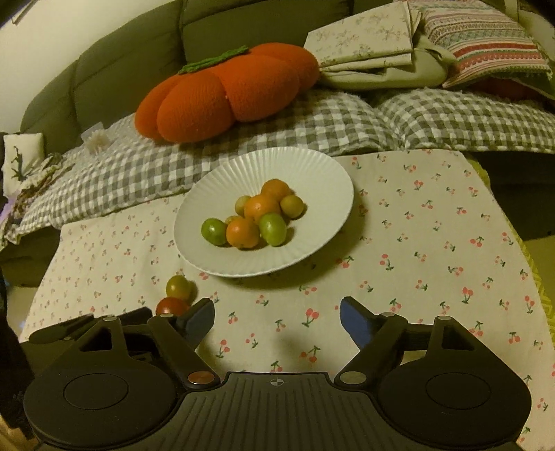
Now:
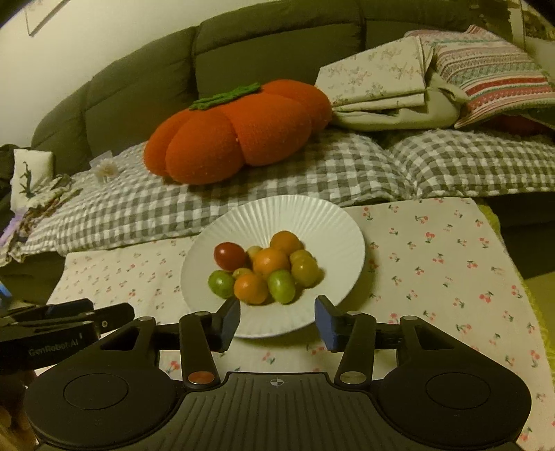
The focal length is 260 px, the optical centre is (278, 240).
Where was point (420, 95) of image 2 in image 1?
[408, 55]
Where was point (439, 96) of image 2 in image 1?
[427, 56]
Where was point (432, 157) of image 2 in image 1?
[419, 112]
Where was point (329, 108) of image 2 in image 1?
[316, 67]
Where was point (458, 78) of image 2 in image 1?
[446, 40]
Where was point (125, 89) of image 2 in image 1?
[113, 64]
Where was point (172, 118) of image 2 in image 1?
[162, 84]
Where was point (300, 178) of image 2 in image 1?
[289, 131]
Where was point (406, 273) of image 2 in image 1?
[396, 217]
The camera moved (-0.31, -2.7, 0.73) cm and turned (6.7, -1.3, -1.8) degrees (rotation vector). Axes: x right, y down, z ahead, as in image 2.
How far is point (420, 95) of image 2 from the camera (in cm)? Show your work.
Same point in image 1: (408, 55)
Lens distortion: too large to triangulate
Estimated depth ≈ 37.0 cm
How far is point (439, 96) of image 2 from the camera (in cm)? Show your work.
Same point in image 1: (427, 56)
Lens distortion: too large to triangulate
Estimated depth ≈ 36.5 cm
